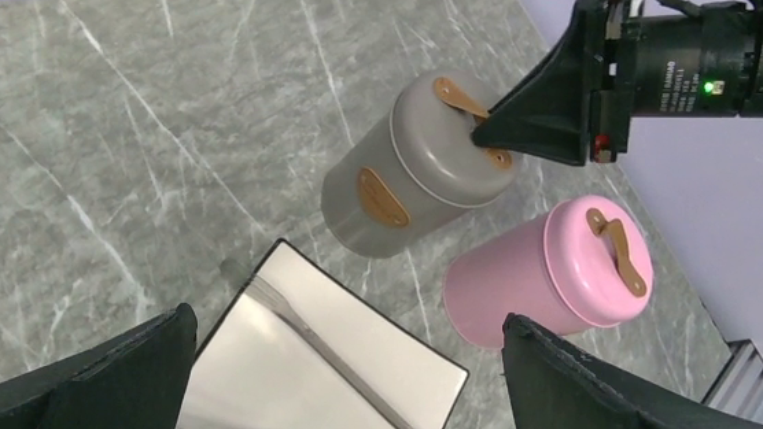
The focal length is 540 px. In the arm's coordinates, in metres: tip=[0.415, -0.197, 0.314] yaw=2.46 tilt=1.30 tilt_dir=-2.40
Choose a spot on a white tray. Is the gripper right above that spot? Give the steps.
White tray: at (262, 392)
Where the gripper would land: (178, 414)
Offset right in the picture ≈ 0.060 m
Offset up in the picture ≈ 0.020 m
Picture right, in the arm's axes = (cos(yaw), sin(yaw)) = (cos(2.46), sin(2.46)) = (-0.777, 0.630)
Picture up, in the arm's axes = (-sin(yaw), cos(yaw)) = (-0.630, -0.777)
Move = offset right × picture right + offset up × picture up = 0.060 × (-0.777, 0.630) + 0.020 × (-0.630, -0.777) = (-0.059, 0.022) m
New position = tip + move = (0.415, -0.197) + (-0.059, 0.022) = (0.356, -0.175) m
Distance to move = √((-0.059)² + 0.022²) = 0.063 m
Lined up (within 0.02 m)? 0.063 ≥ 0.02, so no
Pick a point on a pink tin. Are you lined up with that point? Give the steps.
Pink tin: at (572, 269)
Where the gripper would land: (178, 414)
Offset right in the picture ≈ 0.247 m
Offset up in the picture ≈ 0.106 m
Picture right, in the arm's axes = (cos(yaw), sin(yaw)) = (cos(2.46), sin(2.46)) = (-0.777, 0.630)
Picture up, in the arm's axes = (-sin(yaw), cos(yaw)) = (-0.630, -0.777)
Move = offset right × picture right + offset up × picture up = 0.247 × (-0.777, 0.630) + 0.106 × (-0.630, -0.777) = (-0.259, 0.073) m
New position = tip + move = (0.415, -0.197) + (-0.259, 0.073) = (0.156, -0.124) m
Distance to move = √((-0.259)² + 0.073²) = 0.269 m
Lined up (within 0.02 m)? 0.269 ≥ 0.02, so no
